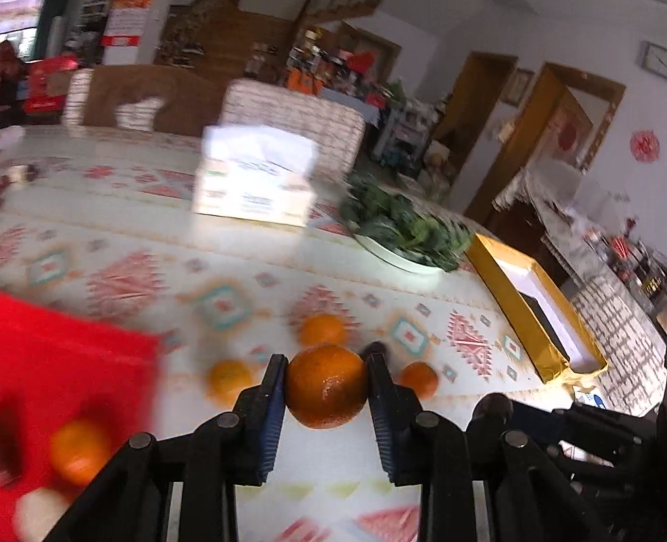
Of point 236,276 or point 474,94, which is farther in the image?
point 474,94

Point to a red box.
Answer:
[38,356]

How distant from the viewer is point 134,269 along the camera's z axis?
0.23 m

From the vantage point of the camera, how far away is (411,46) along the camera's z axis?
3532 millimetres

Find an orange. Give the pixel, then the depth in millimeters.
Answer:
(325, 385), 104 millimeters

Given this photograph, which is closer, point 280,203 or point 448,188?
point 280,203

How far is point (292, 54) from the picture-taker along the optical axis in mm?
2187

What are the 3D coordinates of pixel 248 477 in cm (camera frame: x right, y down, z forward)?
(-2.2, 5.3, 6.1)

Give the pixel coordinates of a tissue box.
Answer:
(256, 176)

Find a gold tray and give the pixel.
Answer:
(534,307)

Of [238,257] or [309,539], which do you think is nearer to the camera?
[309,539]

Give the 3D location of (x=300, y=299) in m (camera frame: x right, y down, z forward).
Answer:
(-0.031, 0.026, 0.280)

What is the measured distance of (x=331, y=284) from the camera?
1.027ft

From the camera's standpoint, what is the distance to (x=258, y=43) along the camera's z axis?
9.056 ft

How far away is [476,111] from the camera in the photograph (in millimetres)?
2814

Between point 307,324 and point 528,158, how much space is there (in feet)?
9.79

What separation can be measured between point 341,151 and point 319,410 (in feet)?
2.78

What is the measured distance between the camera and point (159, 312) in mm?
207

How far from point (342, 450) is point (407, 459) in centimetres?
13.3

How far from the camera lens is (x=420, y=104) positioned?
10.923 feet

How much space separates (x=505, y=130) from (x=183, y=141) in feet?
9.21
